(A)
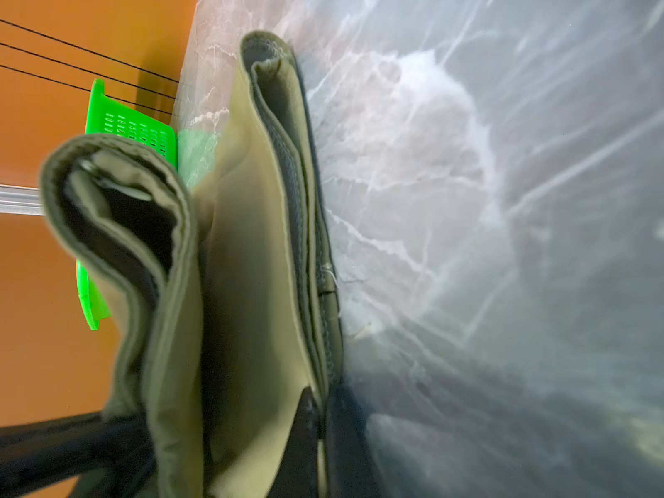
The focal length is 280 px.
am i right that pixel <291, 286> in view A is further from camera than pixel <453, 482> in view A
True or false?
True
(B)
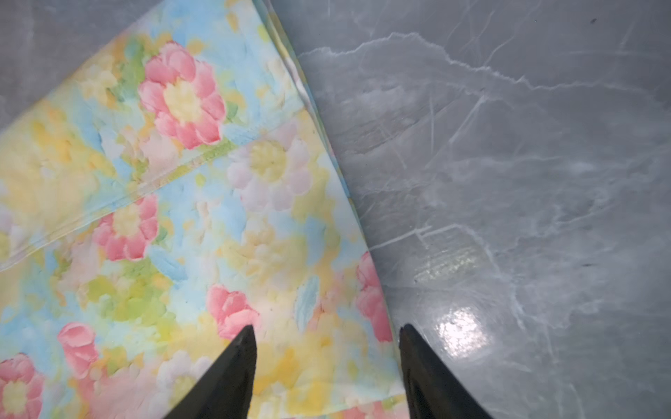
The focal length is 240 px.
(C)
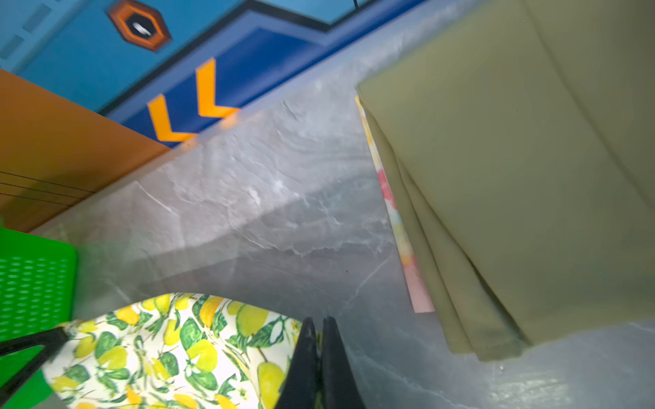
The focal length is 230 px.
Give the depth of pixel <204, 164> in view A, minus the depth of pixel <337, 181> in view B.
135 mm
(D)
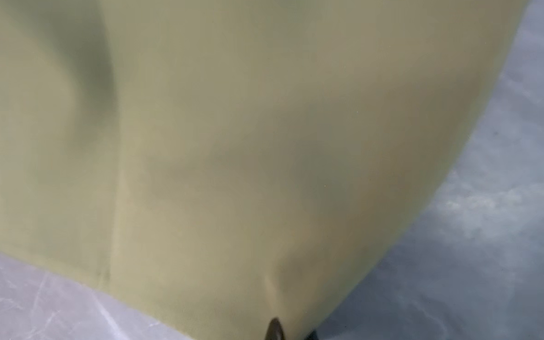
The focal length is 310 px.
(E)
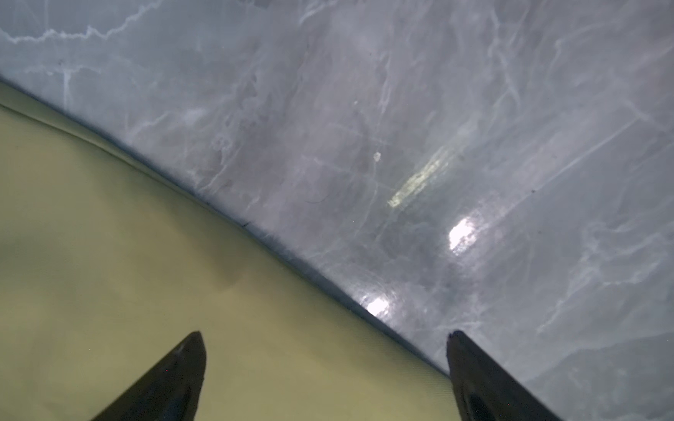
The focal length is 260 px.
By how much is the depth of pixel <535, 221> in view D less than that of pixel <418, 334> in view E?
34 mm
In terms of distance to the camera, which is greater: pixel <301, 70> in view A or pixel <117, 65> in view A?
Pixel <117, 65> in view A
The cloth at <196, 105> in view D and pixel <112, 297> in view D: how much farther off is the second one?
36 mm
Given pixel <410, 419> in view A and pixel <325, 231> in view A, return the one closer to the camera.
Pixel <410, 419> in view A
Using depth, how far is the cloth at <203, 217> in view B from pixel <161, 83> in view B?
71 mm
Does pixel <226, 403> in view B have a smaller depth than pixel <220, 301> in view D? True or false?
True
